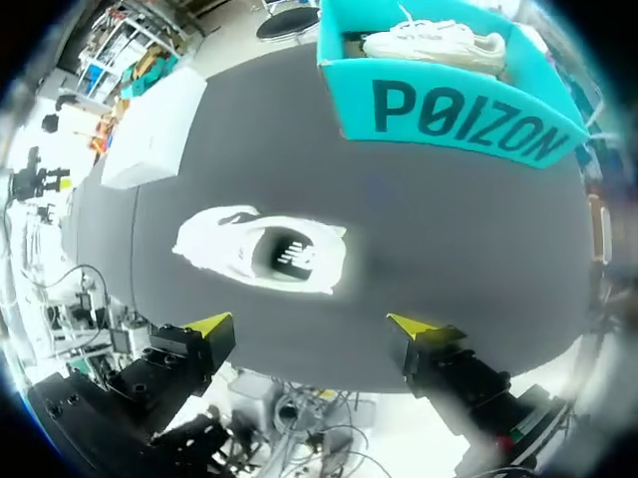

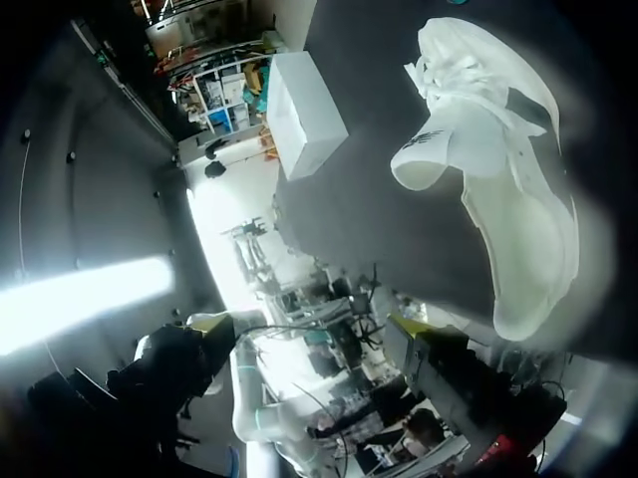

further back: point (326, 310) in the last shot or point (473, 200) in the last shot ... point (326, 310) in the last shot
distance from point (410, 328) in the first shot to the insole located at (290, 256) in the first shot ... 20.1 cm
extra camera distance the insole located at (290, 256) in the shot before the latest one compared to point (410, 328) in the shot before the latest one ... 18.6 cm
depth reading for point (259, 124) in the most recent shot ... 448.5 cm
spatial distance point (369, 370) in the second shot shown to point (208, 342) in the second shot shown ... 344.2 cm
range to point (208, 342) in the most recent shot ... 7.7 cm
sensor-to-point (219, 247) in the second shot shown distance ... 421.5 cm
